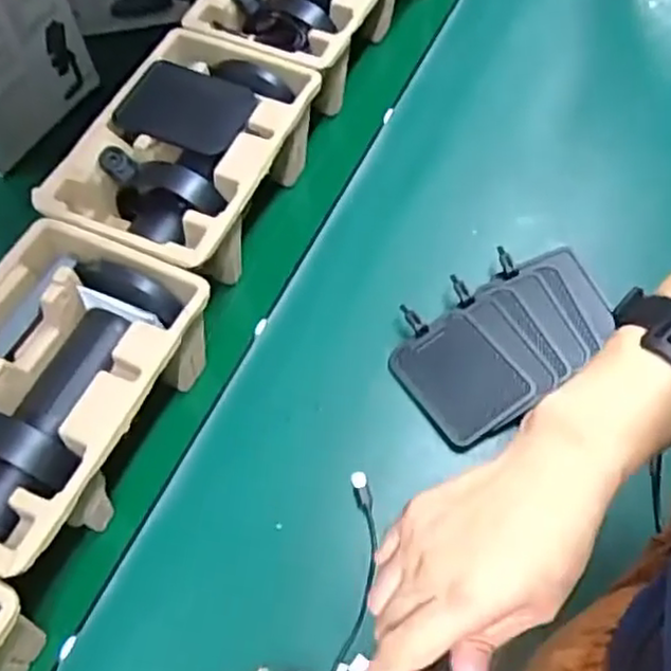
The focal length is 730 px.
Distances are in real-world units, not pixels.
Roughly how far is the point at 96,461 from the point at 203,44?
15.73 inches

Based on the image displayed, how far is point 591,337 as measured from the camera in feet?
1.94

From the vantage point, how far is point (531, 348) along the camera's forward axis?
0.59 m

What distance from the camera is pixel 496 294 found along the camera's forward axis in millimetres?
613

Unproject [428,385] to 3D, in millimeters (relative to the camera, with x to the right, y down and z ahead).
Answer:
(74, 40, 581)

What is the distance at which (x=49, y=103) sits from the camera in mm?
721

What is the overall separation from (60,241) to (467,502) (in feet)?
1.23

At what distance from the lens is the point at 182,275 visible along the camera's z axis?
52.4cm

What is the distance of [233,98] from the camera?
2.055ft

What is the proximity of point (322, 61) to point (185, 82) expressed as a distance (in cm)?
12.1

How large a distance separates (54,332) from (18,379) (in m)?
0.04

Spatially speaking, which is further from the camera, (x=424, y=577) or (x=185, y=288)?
(x=185, y=288)

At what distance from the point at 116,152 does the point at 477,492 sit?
1.369 feet

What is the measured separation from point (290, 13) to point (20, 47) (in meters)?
0.25

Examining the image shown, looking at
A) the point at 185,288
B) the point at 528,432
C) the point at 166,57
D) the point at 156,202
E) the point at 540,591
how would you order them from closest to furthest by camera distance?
the point at 540,591, the point at 528,432, the point at 185,288, the point at 156,202, the point at 166,57

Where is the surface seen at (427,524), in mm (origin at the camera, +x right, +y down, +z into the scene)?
(41, 85, 330)

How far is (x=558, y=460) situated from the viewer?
0.32 m

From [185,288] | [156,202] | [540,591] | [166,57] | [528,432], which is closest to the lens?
[540,591]

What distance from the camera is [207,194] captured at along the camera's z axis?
0.58 metres

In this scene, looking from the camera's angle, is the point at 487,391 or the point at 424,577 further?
the point at 487,391

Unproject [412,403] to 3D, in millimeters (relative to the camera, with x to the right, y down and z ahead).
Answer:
(61, 55, 585)

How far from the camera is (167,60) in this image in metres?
0.66

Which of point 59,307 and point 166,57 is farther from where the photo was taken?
point 166,57
